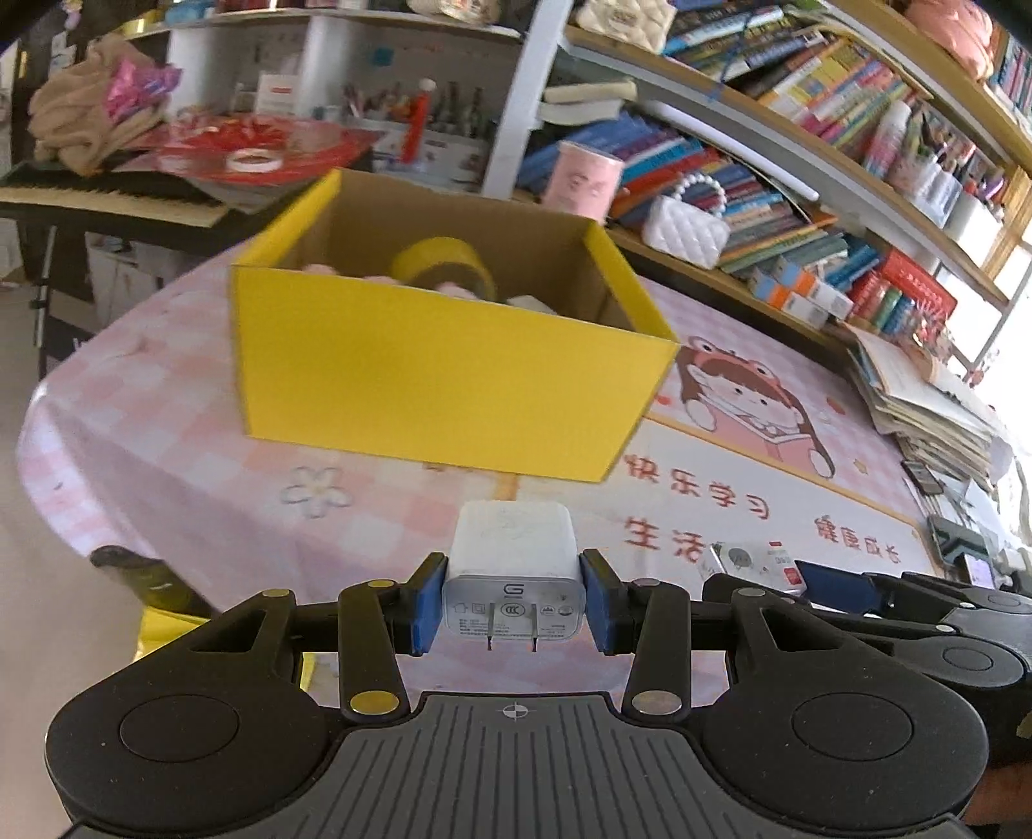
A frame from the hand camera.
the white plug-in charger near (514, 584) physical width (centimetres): 4
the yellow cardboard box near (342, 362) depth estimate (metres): 0.23
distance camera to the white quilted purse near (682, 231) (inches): 25
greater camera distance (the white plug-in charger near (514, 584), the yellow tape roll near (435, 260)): yellow tape roll
